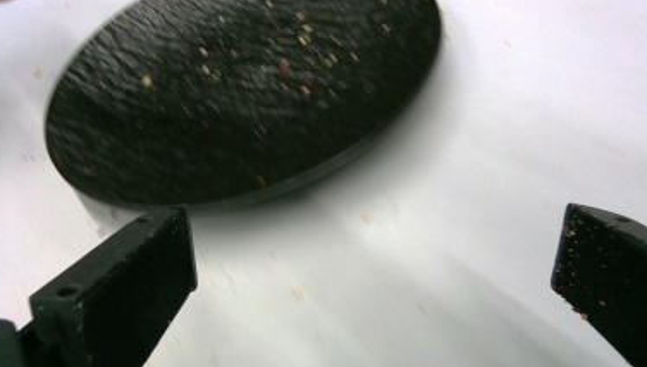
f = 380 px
(1) Give me the direct distance from the surface at (303, 26) to the surface at (28, 207). Tell me briefly.
Solution: Between the surface at (303, 26) and the surface at (28, 207), the distance is 6.8 in.
(2) Checking: how far is the surface at (138, 314) from my camera right now? Tell me briefly.
Solution: The camera is separated from the surface at (138, 314) by 2.7 in.
(3) From the camera, how far is the surface at (124, 143)? Tell me briefly.
Solution: In camera coordinates, the surface at (124, 143) has a depth of 7.2 in.
(4) Please report the distance between the lens and the surface at (566, 297). Tell me briefly.
Solution: Looking through the camera, the surface at (566, 297) is about 3.2 in away.
